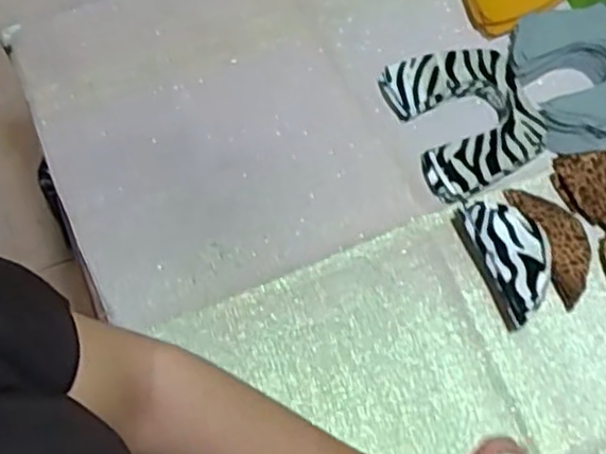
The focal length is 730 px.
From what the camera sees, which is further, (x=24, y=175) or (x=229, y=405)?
(x=24, y=175)

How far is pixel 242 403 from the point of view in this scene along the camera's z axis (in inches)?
17.52

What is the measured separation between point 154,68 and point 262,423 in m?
0.466

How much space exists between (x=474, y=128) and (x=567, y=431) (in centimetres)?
30.3

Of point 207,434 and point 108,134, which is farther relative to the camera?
point 108,134

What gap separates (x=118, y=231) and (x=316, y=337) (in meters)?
0.221

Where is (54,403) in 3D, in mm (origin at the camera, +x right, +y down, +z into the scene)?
(-110, 78, 322)

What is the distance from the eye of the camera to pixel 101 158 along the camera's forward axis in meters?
0.746

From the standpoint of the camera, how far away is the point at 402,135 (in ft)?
2.512

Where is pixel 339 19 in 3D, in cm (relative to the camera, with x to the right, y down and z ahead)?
(4.0, -23.2, 82.0)

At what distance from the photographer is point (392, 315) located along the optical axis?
0.692 m

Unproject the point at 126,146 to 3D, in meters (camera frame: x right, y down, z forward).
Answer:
(-0.183, -0.083, 0.755)

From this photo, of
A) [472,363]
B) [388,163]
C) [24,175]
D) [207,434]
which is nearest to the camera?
[207,434]

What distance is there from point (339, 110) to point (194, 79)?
0.527 feet

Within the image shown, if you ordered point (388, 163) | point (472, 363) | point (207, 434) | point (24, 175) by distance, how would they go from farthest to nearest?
point (24, 175), point (388, 163), point (472, 363), point (207, 434)

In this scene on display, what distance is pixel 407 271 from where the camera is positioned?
71.0cm

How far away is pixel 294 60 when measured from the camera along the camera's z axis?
2.621 ft

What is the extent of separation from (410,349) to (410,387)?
3.5 centimetres

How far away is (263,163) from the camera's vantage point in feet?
2.491

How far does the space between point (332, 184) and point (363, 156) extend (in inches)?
1.75

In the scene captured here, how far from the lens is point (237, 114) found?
30.71 inches

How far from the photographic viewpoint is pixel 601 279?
718 mm
